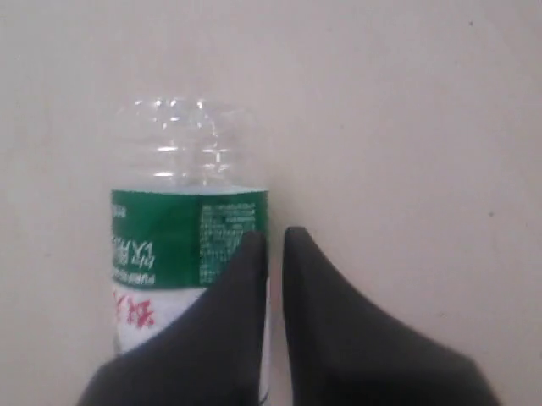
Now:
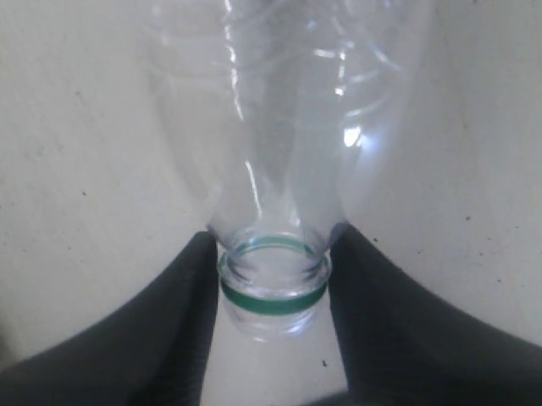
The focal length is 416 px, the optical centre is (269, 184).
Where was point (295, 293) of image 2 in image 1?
out of view
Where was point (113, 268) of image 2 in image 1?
out of view
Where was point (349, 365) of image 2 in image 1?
on the gripper
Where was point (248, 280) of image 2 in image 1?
out of view
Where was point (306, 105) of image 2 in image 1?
out of view
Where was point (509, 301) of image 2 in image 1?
out of view
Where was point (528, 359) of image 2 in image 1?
on the gripper
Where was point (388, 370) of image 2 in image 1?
on the gripper
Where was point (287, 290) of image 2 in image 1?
out of view
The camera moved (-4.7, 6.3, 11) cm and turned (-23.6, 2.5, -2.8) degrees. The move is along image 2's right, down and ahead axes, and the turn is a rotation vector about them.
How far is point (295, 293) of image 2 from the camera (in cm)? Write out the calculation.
In image 1: out of view, so can't triangulate
Depth ≈ 11.7 cm
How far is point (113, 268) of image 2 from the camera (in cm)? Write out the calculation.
In image 1: out of view, so can't triangulate
Depth ≈ 18.0 cm
